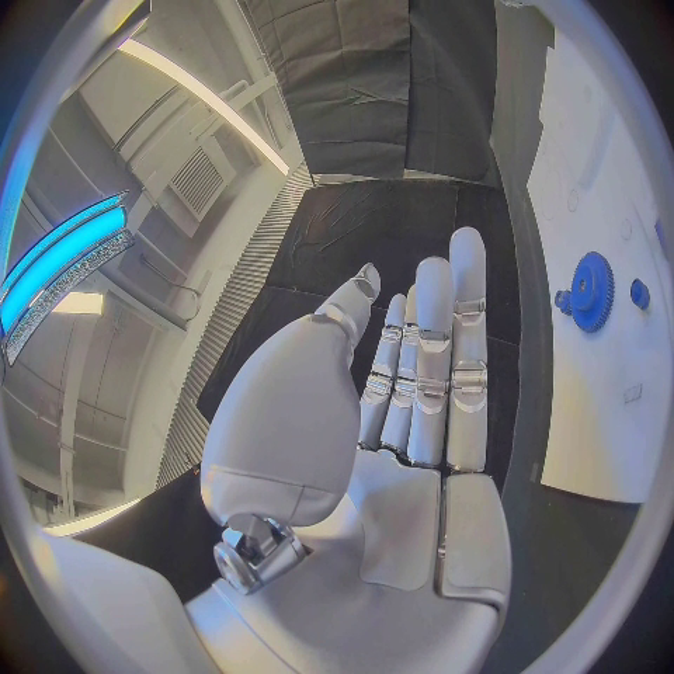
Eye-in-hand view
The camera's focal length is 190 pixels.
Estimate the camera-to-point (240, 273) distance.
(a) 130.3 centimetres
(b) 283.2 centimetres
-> (a)
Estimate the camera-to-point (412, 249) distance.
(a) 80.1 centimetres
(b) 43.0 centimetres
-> (a)
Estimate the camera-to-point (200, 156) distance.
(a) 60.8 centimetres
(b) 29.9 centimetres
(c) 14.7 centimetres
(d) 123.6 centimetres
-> (d)
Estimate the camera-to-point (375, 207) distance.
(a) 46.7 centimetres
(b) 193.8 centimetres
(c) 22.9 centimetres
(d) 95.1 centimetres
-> (d)
